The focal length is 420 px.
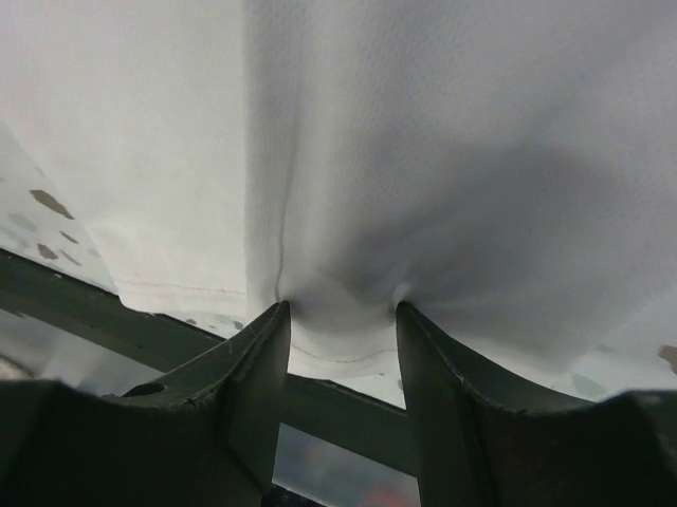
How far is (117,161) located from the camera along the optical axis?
142 millimetres

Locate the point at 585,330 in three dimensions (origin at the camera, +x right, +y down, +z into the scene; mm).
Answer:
(71, 21, 123)

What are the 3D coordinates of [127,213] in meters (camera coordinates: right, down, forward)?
(-0.087, -0.018, 0.164)

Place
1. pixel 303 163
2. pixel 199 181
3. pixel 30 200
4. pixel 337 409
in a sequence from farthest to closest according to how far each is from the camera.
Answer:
pixel 337 409
pixel 30 200
pixel 199 181
pixel 303 163

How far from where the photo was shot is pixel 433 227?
11.5 cm

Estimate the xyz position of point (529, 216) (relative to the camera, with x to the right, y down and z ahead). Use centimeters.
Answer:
(4.4, -1.1, 10.1)

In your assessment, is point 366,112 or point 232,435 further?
point 366,112

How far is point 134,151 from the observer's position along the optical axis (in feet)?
0.443

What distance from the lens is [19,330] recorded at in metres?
0.406

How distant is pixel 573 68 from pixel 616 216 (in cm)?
3.7

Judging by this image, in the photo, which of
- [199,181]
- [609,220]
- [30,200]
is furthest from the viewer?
[30,200]

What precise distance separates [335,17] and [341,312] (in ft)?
0.329

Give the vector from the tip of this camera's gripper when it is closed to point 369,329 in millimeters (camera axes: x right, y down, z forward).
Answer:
(10, 9, 13)

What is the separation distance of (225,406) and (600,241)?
0.296 feet

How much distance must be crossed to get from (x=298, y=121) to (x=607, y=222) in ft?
0.251

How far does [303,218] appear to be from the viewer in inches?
5.05

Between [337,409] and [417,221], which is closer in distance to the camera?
[417,221]

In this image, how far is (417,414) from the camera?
4.21 inches

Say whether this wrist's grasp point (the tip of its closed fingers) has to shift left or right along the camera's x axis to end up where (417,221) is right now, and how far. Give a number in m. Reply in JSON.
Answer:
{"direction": "right", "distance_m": 0.021}

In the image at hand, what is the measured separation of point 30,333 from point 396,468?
1.202 feet

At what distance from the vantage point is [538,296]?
119 millimetres

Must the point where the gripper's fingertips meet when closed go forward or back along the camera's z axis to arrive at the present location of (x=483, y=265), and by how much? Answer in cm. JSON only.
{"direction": "back", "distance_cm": 3.1}

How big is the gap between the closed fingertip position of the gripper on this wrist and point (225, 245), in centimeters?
5.2

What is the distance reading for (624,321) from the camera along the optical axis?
0.115 metres

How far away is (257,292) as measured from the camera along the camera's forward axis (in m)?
0.168

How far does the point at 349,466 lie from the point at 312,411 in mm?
116

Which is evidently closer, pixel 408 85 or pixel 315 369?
pixel 408 85
